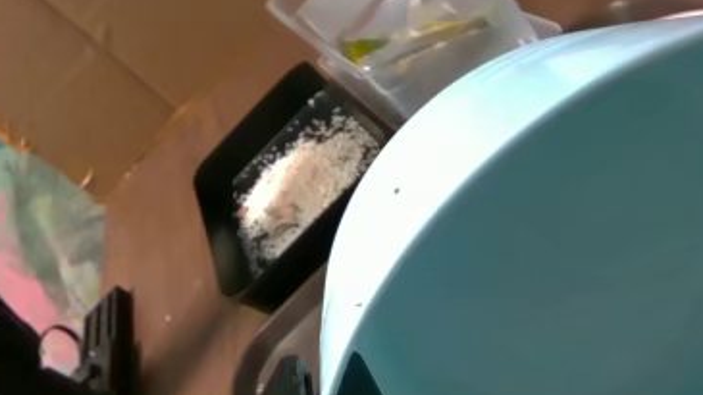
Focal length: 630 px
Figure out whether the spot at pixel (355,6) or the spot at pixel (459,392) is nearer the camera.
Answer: the spot at pixel (459,392)
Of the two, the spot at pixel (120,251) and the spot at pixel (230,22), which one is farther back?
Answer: the spot at pixel (230,22)
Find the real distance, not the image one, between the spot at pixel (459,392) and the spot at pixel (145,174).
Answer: 91.3cm
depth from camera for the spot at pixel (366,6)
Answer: 72.5cm
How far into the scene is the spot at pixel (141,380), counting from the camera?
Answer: 60.1cm
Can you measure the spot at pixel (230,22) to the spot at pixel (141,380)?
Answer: 60.0cm
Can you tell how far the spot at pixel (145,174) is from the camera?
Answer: 97.7cm
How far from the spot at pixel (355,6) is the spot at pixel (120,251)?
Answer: 46.1cm
